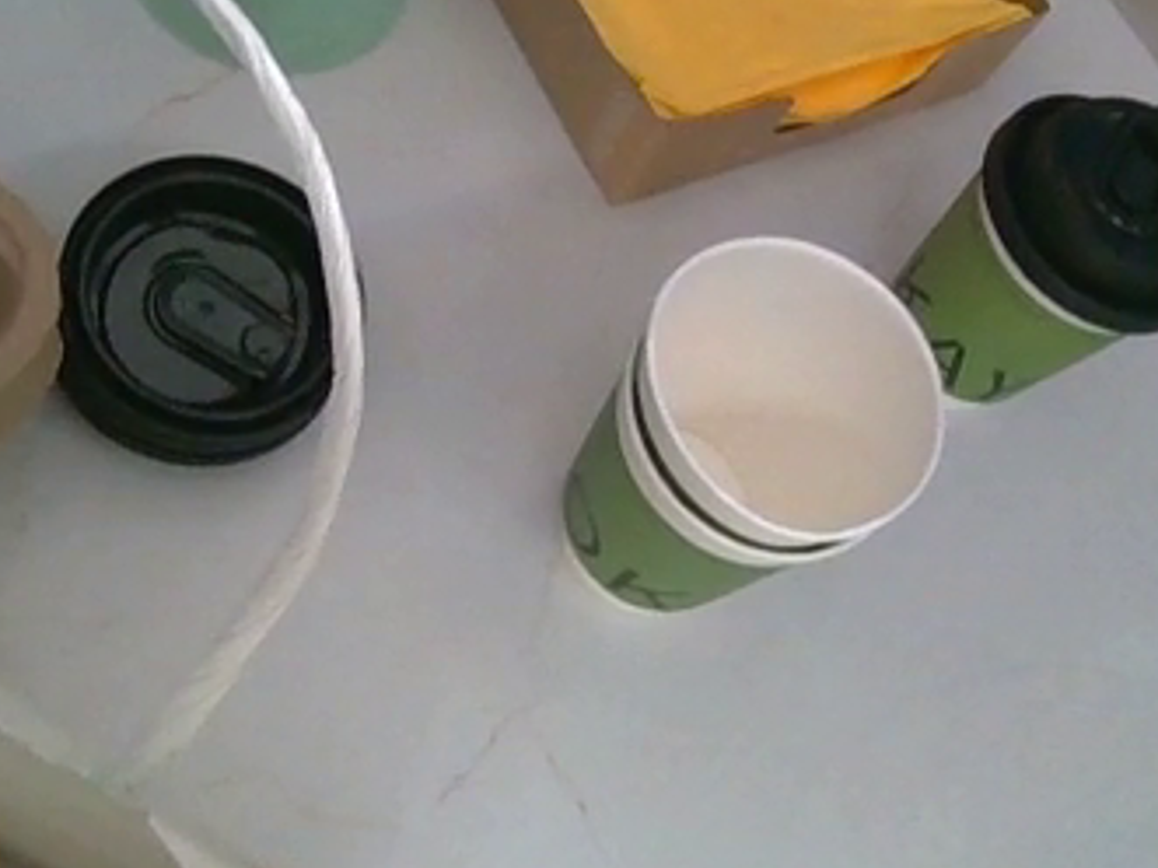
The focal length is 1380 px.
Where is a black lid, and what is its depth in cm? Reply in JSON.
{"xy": [197, 330], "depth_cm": 41.9}
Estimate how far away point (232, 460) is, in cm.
41.4
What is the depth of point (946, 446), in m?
0.53
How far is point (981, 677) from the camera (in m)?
0.49
